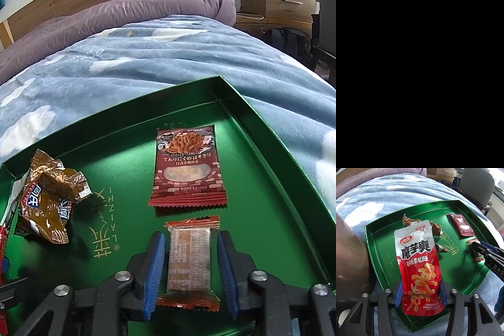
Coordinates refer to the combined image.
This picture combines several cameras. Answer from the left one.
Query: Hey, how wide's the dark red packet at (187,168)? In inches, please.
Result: 2.0 inches
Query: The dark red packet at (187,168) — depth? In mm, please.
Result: 160 millimetres
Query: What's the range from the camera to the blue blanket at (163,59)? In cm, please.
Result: 30.3 centimetres
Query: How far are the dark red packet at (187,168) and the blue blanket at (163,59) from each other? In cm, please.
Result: 24.7 centimetres
